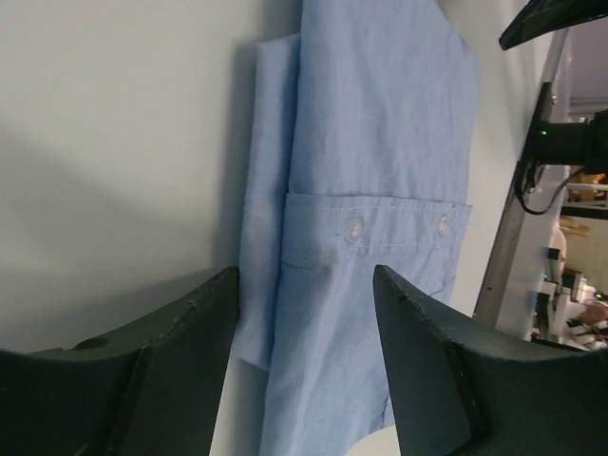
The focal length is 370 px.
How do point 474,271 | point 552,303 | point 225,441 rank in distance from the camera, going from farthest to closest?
1. point 552,303
2. point 474,271
3. point 225,441

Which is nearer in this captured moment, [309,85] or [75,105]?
[75,105]

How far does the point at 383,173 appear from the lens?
186 mm

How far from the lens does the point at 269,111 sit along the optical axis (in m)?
0.136

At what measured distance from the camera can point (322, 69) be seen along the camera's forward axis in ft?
0.457

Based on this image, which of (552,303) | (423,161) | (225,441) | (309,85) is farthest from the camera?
(552,303)

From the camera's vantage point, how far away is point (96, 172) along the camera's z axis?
4.13 inches

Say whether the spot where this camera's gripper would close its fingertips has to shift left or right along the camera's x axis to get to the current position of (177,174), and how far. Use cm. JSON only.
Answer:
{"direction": "left", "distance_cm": 4.1}

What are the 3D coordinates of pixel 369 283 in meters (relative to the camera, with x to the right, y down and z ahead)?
(0.032, 0.030, 0.194)

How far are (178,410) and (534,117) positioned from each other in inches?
24.88

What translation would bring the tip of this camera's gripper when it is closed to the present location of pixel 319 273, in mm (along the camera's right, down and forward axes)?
(7, 2, 2)

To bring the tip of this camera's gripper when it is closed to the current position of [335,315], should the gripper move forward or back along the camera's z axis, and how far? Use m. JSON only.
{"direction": "forward", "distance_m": 0.023}

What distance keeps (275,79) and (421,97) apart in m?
0.117

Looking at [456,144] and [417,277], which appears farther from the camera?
[456,144]

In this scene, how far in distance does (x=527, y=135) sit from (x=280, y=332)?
54.8 cm

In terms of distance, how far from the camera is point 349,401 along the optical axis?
20.0cm

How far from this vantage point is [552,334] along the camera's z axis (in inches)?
39.80

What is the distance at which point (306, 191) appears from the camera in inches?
5.75

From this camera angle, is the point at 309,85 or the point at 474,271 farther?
the point at 474,271

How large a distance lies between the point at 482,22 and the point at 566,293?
102.9cm

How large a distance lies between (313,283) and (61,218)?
0.089 meters

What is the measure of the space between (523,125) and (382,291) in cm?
50.4

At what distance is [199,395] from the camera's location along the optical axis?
0.329 feet

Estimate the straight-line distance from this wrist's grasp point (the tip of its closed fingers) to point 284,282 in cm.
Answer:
0.9

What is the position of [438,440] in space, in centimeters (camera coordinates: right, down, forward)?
(2.9, 4.7, 8.0)

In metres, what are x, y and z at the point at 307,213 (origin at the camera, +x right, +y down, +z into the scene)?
(0.000, -0.005, 0.146)

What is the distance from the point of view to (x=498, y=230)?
0.488 metres
